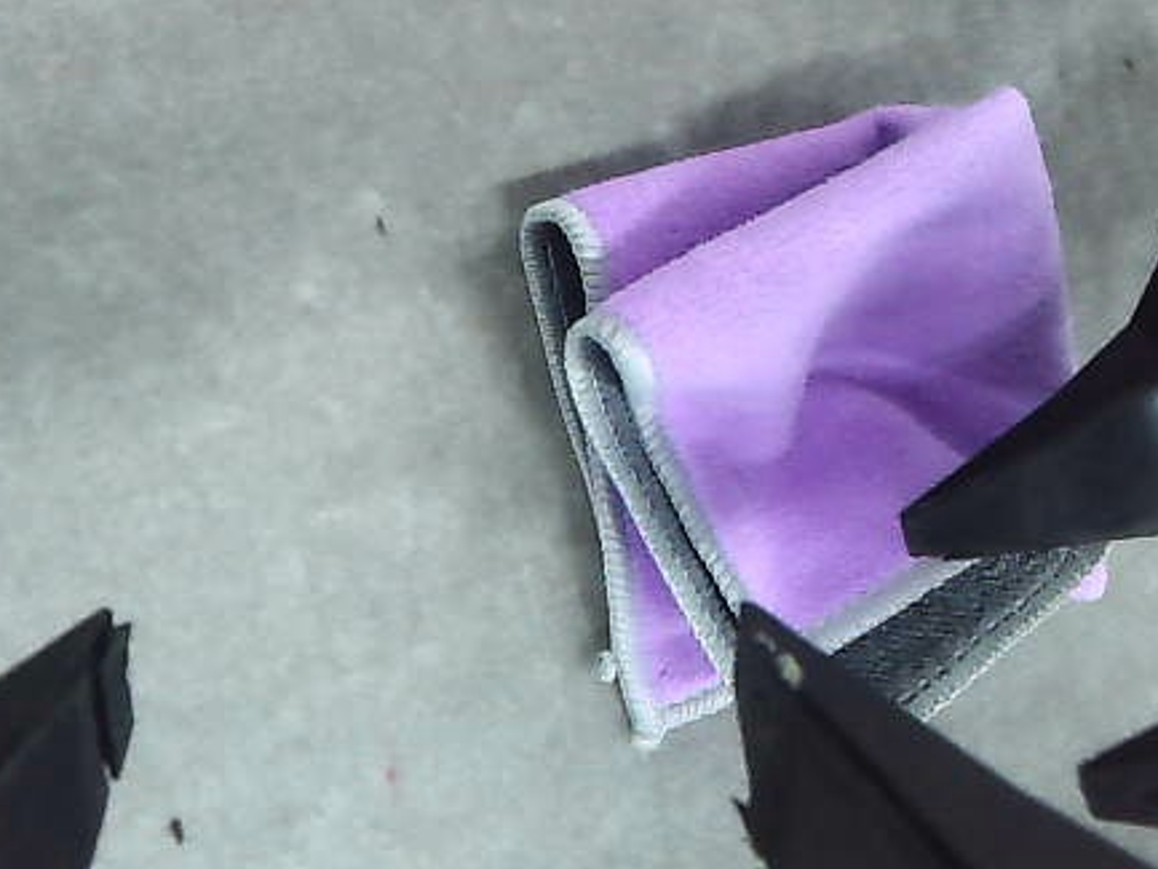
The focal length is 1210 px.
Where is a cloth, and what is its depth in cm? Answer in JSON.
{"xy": [790, 324], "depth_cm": 24.0}
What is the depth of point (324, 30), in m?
0.250
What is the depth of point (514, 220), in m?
0.265
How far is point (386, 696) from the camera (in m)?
0.252
